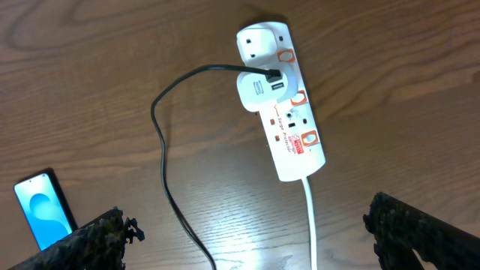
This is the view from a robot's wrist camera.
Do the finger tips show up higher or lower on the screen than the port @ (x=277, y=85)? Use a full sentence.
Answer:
In the frame, the finger tips appear lower than the port @ (x=277, y=85).
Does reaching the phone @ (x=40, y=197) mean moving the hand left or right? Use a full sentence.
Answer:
To bring the tool in line with the phone @ (x=40, y=197), nudge it left.
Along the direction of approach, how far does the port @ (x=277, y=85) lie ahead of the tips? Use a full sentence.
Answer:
The port @ (x=277, y=85) lies ahead of the gripper tips, along the gripper axis, by 20.4 cm.
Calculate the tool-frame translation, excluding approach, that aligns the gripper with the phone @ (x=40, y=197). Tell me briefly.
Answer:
The gripper should go 31.9 cm left and 18.3 cm down.
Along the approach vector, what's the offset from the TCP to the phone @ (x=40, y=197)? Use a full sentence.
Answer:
The axial distance from the jaws to the phone @ (x=40, y=197) is 23.6 cm.
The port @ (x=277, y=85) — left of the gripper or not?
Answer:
No
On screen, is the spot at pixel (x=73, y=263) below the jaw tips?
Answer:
Yes.
